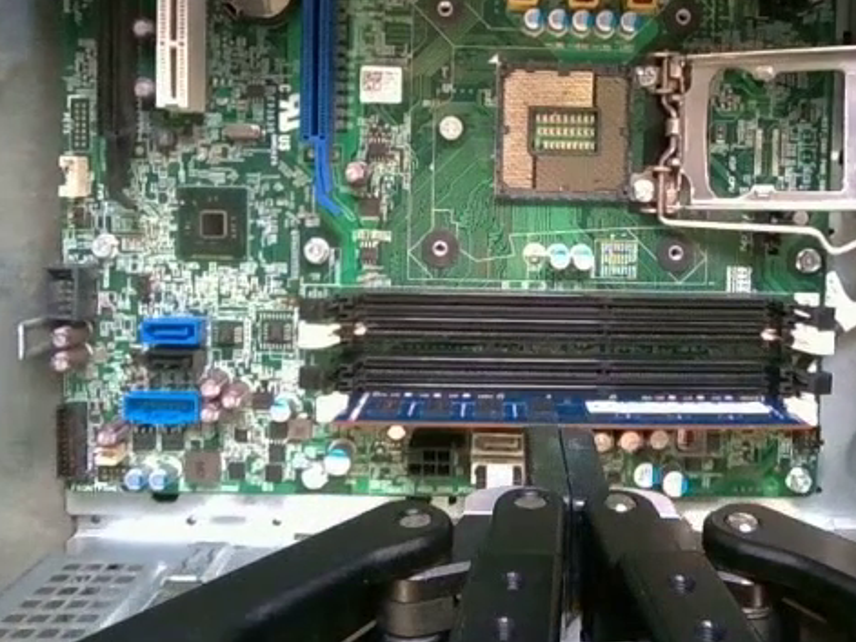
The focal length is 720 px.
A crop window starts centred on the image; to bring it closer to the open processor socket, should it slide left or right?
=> right
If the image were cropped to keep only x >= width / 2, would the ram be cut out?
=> no
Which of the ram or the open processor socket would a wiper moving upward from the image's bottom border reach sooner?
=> the ram
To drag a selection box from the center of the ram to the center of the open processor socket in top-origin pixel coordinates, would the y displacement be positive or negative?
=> negative
